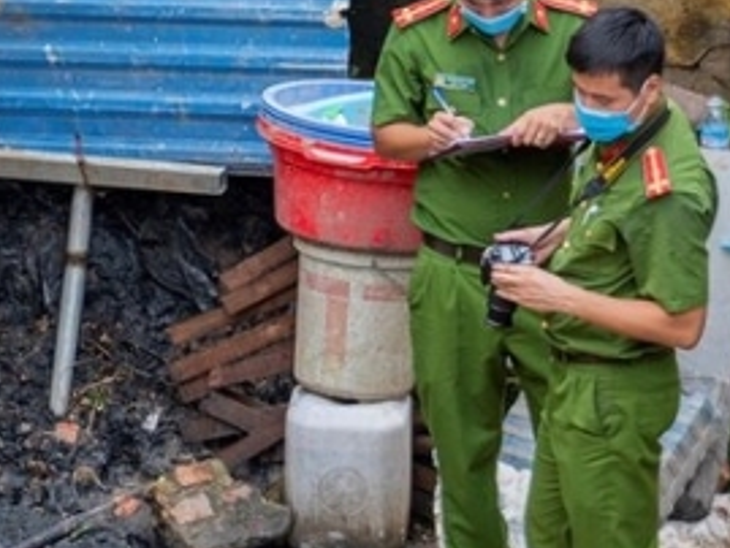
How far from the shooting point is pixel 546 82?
22.2ft

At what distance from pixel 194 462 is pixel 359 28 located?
1.77 m

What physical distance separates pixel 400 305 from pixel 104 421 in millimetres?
1298

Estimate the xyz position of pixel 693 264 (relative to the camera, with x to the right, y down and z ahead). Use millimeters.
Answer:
(807, -23, 5735)

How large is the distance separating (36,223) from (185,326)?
0.66 metres

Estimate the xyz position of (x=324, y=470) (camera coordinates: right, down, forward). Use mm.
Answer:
(-135, 651, 7697)

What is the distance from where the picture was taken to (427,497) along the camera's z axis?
8057 millimetres

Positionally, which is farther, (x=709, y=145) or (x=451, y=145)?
(x=709, y=145)

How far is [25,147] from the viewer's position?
830 centimetres

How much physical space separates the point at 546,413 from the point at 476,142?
92 centimetres

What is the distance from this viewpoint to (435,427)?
7.01m

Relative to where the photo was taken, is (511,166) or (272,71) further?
(272,71)

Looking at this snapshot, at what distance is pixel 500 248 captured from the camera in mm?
6139

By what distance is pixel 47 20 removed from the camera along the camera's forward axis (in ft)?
27.1

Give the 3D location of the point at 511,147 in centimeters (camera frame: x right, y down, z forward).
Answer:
(42, -36, 669)

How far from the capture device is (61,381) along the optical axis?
8236 mm

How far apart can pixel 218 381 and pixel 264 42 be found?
1202mm

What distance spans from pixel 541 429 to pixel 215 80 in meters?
2.54

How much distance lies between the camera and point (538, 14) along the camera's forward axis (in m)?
6.76

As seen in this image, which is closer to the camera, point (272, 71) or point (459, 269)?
point (459, 269)

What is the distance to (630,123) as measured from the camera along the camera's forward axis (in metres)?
5.78
